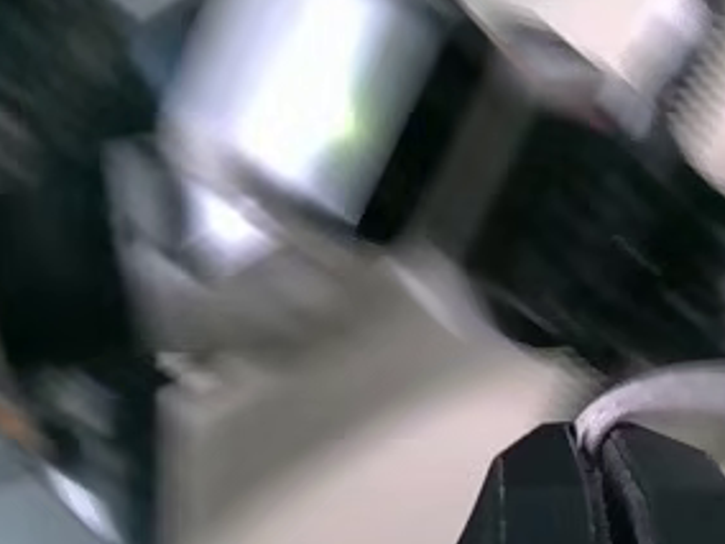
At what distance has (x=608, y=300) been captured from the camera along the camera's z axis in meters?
0.165

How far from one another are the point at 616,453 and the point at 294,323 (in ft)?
0.790

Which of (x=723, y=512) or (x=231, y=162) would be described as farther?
(x=231, y=162)

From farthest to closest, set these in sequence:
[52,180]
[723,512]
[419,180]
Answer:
1. [52,180]
2. [419,180]
3. [723,512]

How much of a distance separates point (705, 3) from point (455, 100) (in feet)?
0.259

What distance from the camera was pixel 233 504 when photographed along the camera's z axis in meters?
0.299

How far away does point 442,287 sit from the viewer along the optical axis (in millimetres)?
174

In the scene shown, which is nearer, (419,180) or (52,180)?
(419,180)

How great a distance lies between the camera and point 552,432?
0.281 feet

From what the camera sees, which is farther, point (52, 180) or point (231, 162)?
point (52, 180)

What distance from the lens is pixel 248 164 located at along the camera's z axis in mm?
156

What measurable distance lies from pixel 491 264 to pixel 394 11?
43mm

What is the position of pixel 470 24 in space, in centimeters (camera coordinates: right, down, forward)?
(1.6, -3.6, 15.3)

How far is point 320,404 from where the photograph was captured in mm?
317

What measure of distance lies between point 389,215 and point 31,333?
0.162 meters

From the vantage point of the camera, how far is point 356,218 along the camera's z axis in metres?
0.162

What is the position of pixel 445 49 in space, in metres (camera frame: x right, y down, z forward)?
(0.012, -0.032, 0.150)

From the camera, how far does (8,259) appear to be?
288mm

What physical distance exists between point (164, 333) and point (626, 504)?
0.784ft

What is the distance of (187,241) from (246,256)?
17mm

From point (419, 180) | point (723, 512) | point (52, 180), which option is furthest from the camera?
point (52, 180)

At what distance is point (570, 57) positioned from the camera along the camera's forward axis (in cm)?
17.0

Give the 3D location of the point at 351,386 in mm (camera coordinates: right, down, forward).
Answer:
(-3, 36, 315)
